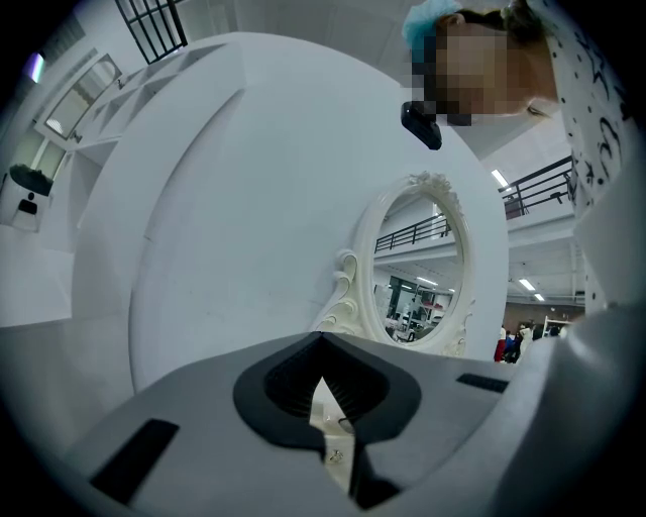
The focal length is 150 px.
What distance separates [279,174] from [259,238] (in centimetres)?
22.4

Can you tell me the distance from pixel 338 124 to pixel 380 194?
14.03 inches

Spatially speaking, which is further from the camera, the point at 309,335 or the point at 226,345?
the point at 226,345

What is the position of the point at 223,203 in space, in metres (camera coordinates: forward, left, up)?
(0.422, 0.317, 0.177)

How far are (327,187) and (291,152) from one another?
0.185 m

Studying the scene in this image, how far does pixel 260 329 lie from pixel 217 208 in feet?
1.316

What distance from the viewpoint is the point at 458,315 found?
1.535ft

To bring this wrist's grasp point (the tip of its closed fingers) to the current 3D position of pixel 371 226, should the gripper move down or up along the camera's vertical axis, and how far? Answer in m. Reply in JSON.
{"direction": "up", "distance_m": 0.148}

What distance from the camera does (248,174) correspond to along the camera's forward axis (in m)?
0.439

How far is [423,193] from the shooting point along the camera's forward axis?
1.655 ft

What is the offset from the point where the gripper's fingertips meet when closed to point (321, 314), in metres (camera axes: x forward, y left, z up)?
(0.290, 0.012, -0.098)

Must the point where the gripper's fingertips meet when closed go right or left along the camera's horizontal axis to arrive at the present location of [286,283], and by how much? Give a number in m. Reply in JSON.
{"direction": "left", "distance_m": 0.114}

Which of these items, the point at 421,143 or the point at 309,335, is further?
the point at 421,143

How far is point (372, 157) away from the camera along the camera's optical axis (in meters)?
0.501

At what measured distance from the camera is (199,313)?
1.262ft

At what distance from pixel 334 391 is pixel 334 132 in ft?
2.328

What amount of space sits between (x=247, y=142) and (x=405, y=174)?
611mm

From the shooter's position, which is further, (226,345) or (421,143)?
(421,143)

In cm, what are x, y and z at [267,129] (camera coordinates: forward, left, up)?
(46.1, 21.0, 49.4)

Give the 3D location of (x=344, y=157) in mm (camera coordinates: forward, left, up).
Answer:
(486, -78, 367)

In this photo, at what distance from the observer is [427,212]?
1.716 feet

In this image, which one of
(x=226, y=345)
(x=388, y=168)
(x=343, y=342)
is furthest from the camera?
(x=388, y=168)

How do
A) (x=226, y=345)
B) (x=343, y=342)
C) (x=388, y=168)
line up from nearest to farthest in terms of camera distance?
(x=343, y=342) < (x=226, y=345) < (x=388, y=168)

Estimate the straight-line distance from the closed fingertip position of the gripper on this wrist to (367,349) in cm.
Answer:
3.5

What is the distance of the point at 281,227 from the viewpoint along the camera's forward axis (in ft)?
1.446

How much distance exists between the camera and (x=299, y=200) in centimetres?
45.4

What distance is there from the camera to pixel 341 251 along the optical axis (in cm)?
42.9
